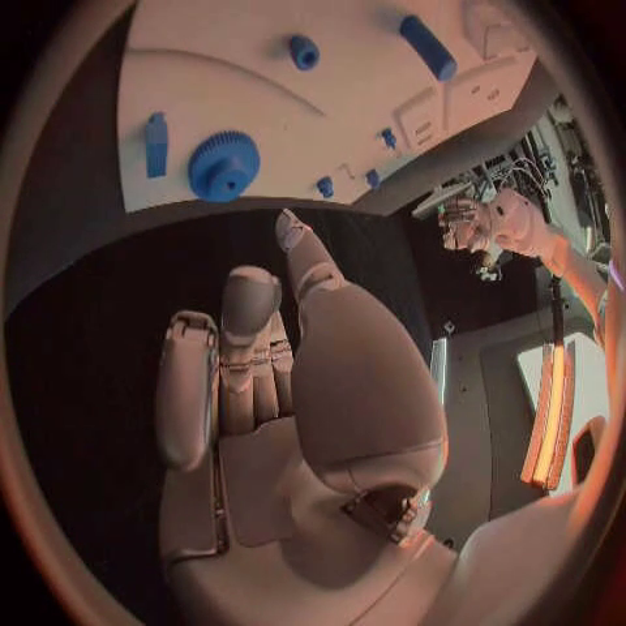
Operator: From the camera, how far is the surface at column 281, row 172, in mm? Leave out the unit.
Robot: 172
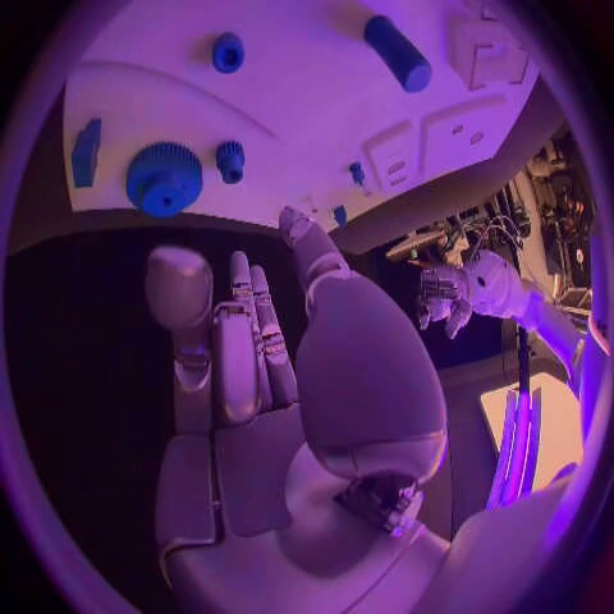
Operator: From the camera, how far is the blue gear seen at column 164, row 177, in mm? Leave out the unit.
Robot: 82
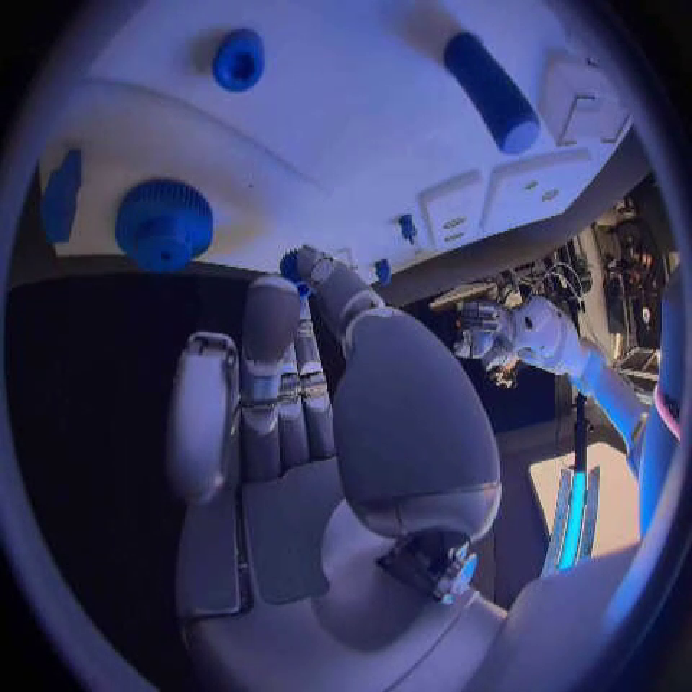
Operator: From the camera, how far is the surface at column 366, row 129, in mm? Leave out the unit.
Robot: 68
